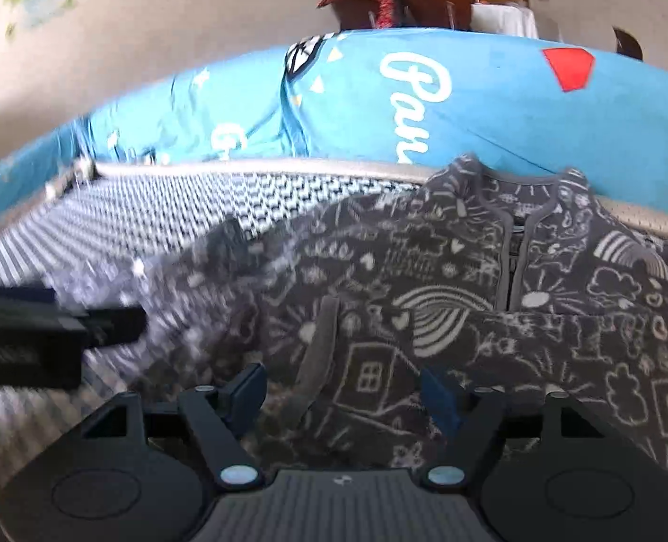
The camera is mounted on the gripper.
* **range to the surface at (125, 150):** 649 millimeters.
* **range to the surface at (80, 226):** 468 millimeters.
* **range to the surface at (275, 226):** 306 millimeters.
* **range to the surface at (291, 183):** 401 millimeters.
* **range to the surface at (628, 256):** 185 millimeters.
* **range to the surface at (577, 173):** 221 millimeters.
